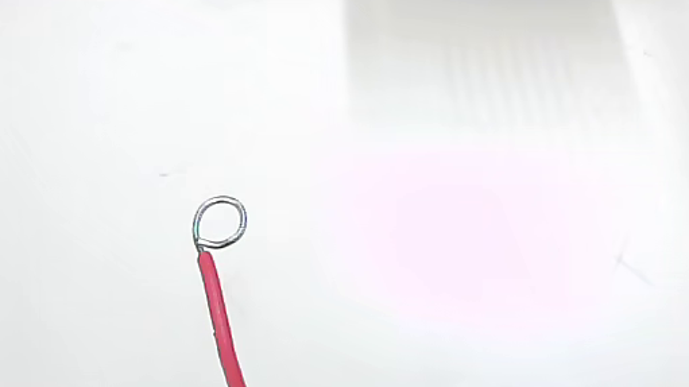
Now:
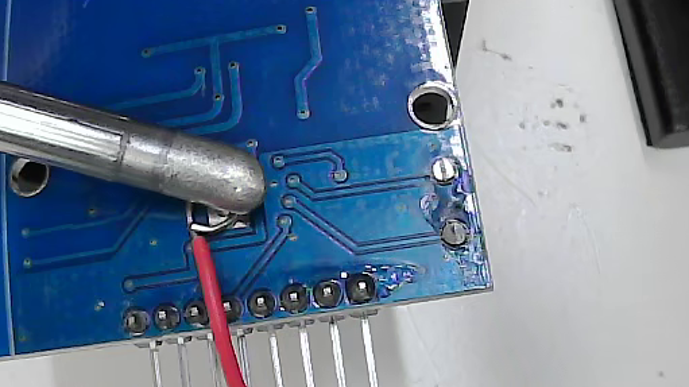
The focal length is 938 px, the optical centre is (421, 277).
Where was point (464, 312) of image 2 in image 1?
[667, 18]
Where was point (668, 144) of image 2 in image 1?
out of view
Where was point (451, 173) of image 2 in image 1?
out of view
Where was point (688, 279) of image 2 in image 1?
out of view
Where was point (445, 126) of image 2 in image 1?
out of view
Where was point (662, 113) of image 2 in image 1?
out of view
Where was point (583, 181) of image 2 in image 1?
out of view
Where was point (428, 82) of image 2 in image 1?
out of view
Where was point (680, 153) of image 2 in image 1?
out of view
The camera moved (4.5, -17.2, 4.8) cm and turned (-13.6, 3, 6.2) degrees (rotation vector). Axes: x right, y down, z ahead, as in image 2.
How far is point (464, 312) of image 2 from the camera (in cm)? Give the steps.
Same point in image 1: (667, 18)
Lens distortion: too large to triangulate
Depth by eye ≈ 22.3 cm
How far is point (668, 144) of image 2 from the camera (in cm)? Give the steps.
Same point in image 1: out of view, so can't triangulate
Depth by eye ≈ 23.1 cm
